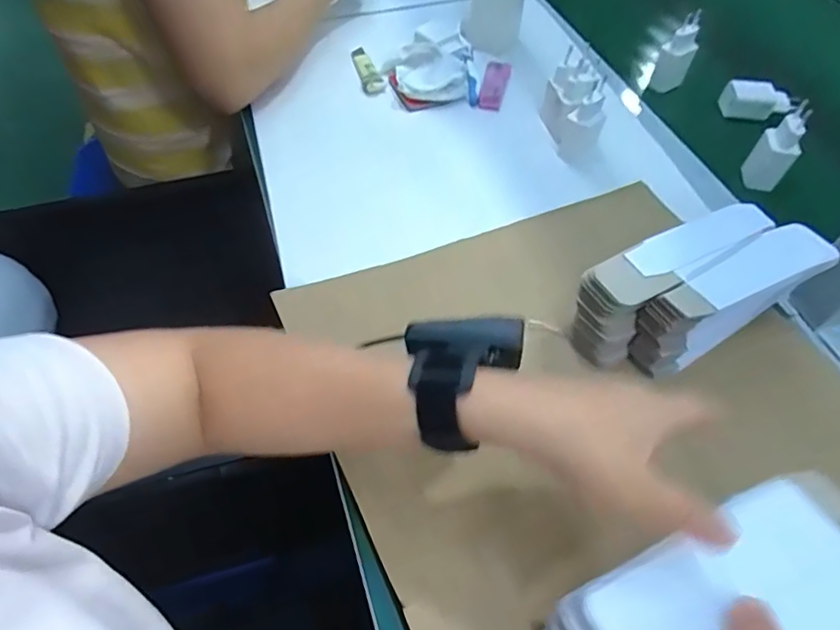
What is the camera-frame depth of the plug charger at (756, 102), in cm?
62.3
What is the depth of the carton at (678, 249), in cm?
39.4
